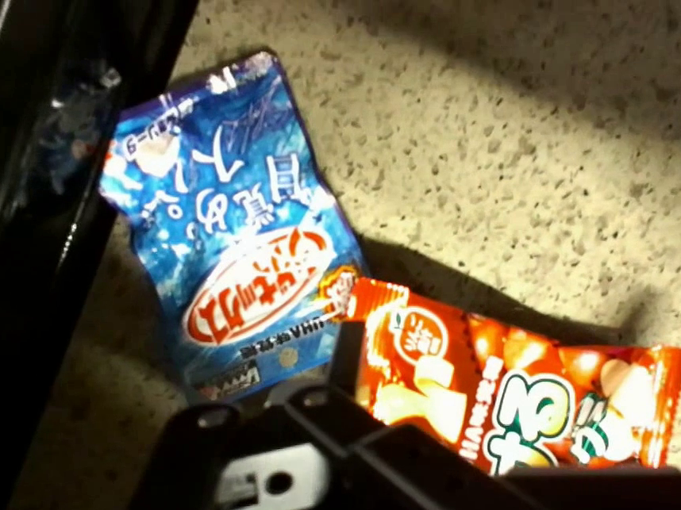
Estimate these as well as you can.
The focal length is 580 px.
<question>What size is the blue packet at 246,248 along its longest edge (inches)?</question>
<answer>4.6 in</answer>
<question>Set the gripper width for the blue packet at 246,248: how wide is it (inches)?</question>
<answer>3.0 in</answer>
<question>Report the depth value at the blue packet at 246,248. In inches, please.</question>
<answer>8.7 in</answer>
